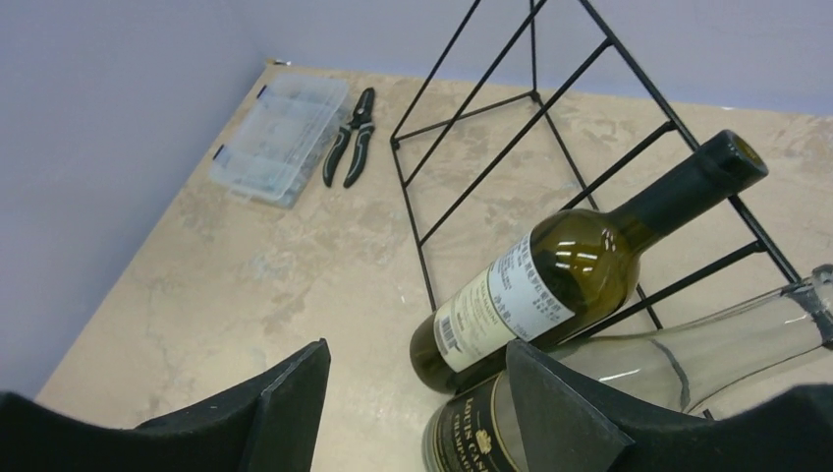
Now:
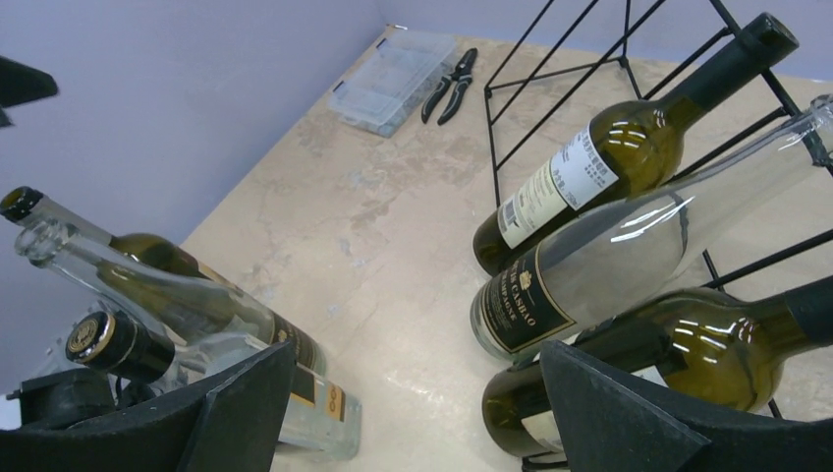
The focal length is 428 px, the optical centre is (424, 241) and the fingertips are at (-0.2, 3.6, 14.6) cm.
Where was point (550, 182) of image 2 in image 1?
[492, 310]
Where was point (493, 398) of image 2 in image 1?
out of view
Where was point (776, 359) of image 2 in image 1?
out of view
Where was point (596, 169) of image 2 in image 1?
[547, 305]
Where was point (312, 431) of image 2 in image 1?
out of view
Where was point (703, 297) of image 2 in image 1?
out of view
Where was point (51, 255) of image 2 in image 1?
out of view
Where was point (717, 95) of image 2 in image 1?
[676, 219]
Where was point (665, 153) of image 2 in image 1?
[624, 281]
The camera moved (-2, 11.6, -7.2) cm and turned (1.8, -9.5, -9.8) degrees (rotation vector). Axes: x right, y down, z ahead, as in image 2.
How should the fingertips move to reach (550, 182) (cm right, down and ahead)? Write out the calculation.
In image 1: (492, 310)
Lens distortion: small
Without the rotation = (492, 310) rotated by (-1.8, 9.5, 9.8) degrees = (553, 344)
Disparity in y = 344 − 182 = 162 px
Pixels from centre = 344 − 241 = 103 px
Depth = (focal length × move down − pixels from centre × move ahead) ÷ disparity = (428 × 11.6 − 103 × (-7.2)) ÷ 162 = (4964.8 − (-741.6)) ÷ 162 = 5706.4 ÷ 162 = 35.2 cm
Right of the camera = (x − centre x) × depth ÷ focal length = (550 − 424) × 35.2 ÷ 428 = 10.4 cm
Down from the camera = (y − centre y) × depth ÷ focal length = (182 − 241) × 35.2 ÷ 428 = -4.9 cm
From the fingertips = (right, down, depth) − fingertips = (10.4, -4.9, 35.2) − (-0.2, 3.6, 14.6) = (10.6, -8.5, 20.6) cm
Would closing now pinch that exact spot? no
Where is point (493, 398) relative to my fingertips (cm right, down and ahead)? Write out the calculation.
In image 1: out of view, so can't triangulate
Depth by eye ≈ 35.0 cm
Right of the camera ≈ 5.7 cm
Down from the camera ≈ 13.0 cm
From the fingertips = (right, down, depth) − fingertips = (5.7, 13.0, 35.0) − (-0.2, 3.6, 14.6) = (5.9, 9.4, 20.4) cm
Would closing now pinch that exact spot? no
